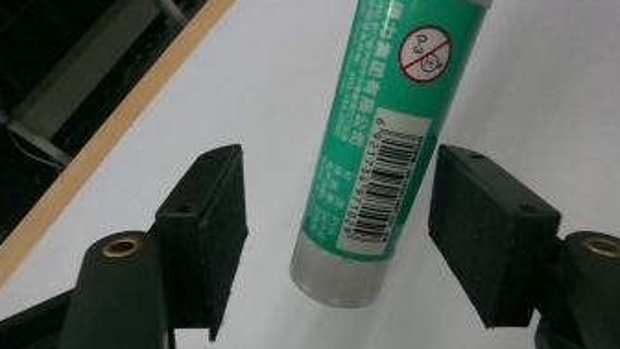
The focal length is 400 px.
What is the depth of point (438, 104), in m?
0.089
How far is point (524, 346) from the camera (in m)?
0.147
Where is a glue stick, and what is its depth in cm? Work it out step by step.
Location: (388, 139)
Opposite edges: (330, 109), (436, 147)
Size in the image = sqrt((436 - 330)**2 + (147 - 109)**2) = 113 px
Real size ~ 2.7 cm
Distance from the camera = focal length * real size / size in the image = 400 * 2.7 / 113 = 9.6 cm
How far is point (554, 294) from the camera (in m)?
0.073
